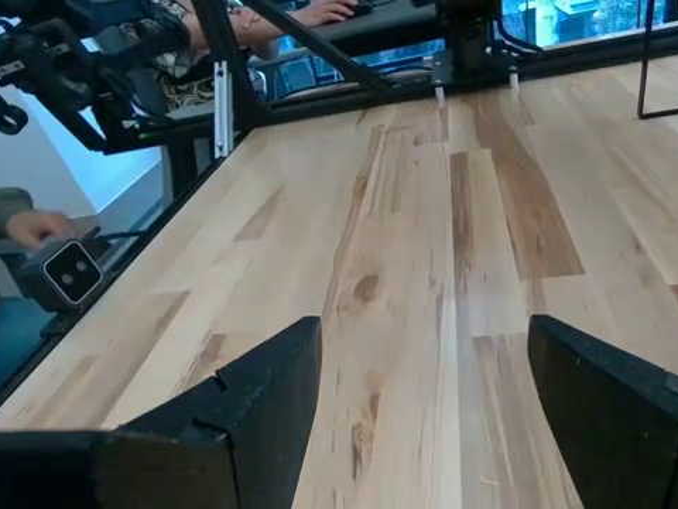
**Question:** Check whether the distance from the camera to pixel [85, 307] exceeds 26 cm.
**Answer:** Yes.

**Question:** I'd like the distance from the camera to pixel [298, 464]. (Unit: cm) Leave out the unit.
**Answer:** 9.0

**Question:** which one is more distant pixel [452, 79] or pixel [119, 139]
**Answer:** pixel [119, 139]

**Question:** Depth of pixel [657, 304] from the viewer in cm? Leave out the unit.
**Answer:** 25.4

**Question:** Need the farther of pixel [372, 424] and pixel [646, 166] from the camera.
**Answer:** pixel [646, 166]

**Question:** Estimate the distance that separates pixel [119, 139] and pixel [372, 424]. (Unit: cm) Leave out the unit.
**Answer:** 78.6

